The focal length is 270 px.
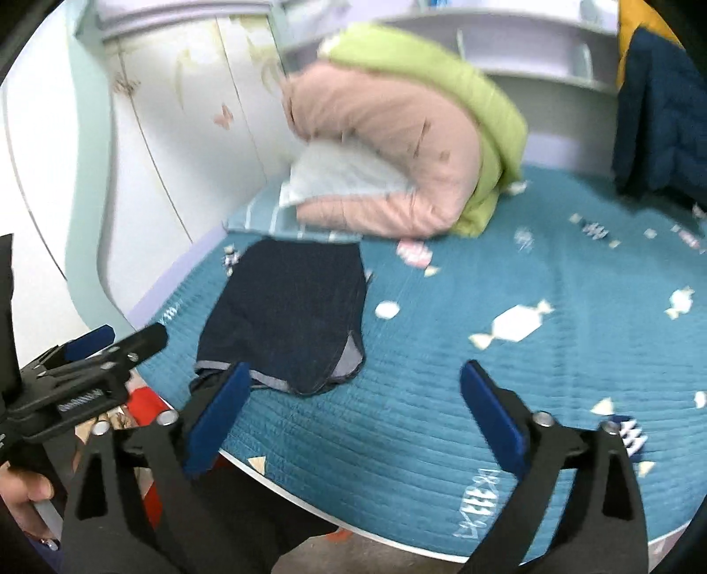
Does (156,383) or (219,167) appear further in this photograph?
(219,167)

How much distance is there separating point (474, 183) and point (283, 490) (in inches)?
26.60

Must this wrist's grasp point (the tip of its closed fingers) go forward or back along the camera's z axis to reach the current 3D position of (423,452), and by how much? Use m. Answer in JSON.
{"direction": "forward", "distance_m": 0.169}

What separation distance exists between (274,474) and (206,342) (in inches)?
9.24

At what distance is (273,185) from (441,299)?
0.705 meters

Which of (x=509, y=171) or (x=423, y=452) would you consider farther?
(x=509, y=171)

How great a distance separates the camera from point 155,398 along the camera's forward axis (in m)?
0.544

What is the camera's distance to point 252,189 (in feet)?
3.089

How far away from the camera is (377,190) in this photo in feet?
1.983

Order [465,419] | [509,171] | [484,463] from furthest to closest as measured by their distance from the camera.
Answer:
[509,171] > [465,419] > [484,463]

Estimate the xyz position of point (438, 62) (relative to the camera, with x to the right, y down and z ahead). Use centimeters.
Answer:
(21.9, -58.0, 49.1)

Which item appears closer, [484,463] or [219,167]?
[484,463]

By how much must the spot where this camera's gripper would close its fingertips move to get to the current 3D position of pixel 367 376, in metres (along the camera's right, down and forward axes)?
(0.022, 0.099, 0.275)

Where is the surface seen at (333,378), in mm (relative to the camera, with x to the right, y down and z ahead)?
(-27, 129, 377)

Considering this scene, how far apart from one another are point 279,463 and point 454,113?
718 millimetres

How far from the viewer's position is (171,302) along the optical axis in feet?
2.169

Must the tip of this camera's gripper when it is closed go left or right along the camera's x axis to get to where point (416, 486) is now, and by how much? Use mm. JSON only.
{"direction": "right", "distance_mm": 77}

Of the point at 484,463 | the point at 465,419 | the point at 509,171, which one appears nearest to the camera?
the point at 484,463

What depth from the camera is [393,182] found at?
1.928 feet

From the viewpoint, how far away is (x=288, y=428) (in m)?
0.362

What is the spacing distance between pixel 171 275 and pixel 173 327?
0.664 ft

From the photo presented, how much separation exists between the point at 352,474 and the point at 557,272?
527 millimetres

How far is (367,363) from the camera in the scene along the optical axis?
0.422m

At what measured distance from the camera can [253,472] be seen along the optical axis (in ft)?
1.051

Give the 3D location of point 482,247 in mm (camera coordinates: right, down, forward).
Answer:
(292, -94, 559)

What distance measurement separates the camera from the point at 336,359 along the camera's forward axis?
39.0cm

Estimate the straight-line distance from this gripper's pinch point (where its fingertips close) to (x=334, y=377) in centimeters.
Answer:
26.5
